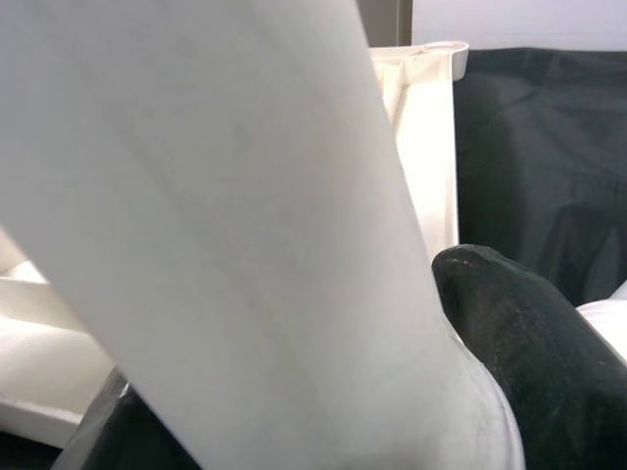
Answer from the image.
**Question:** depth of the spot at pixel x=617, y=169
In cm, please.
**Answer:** 34.4 cm.

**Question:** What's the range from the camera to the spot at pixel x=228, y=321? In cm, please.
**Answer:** 5.8 cm.

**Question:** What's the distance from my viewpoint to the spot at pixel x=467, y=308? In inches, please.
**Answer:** 3.1 in.

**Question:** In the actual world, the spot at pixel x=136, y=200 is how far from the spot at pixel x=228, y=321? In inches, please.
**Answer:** 0.9 in.

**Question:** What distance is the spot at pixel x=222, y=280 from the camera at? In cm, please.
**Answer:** 5.6 cm.

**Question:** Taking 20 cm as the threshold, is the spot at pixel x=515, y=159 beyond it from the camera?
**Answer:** Yes.

